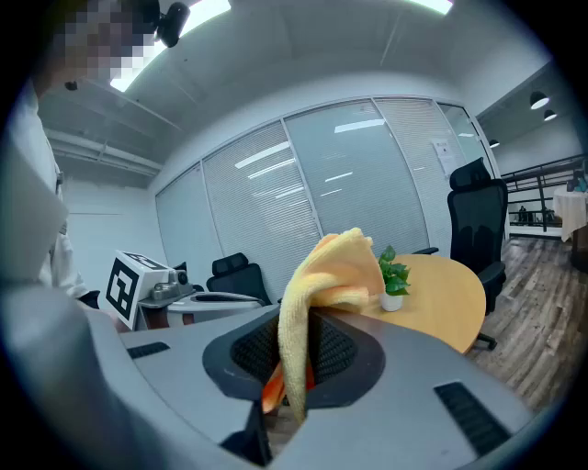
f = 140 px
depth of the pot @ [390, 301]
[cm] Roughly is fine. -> approx. 42 centimetres
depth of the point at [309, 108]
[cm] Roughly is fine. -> approx. 125 centimetres
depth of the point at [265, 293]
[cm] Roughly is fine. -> approx. 128 centimetres
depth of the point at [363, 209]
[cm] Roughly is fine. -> approx. 126 centimetres
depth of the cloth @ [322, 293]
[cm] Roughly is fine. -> approx. 9 centimetres
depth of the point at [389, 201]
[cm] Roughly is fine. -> approx. 122 centimetres
